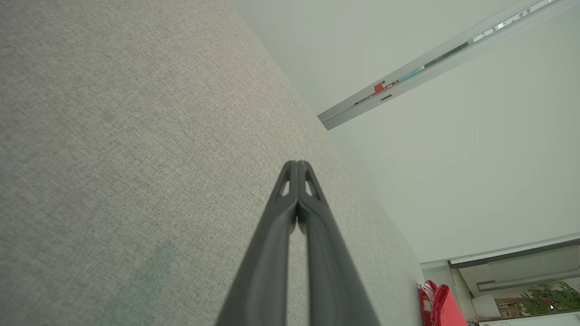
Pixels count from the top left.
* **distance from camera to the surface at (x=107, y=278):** 4.9 inches
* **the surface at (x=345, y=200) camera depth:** 15.2 inches
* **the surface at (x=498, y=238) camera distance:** 38.9 inches
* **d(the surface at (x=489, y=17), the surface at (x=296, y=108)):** 23.6 inches
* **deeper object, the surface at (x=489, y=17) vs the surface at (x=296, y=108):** the surface at (x=489, y=17)
